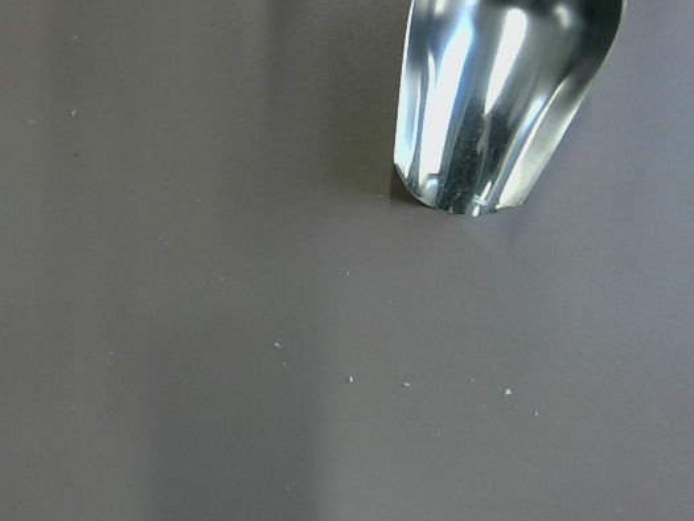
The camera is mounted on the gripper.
Point (147,44) is at a depth of 13.0 inches.
Seen from the camera, point (514,414) lies at a depth of 12.6 inches.
Point (421,282) has a depth from the camera of 12.7 inches.
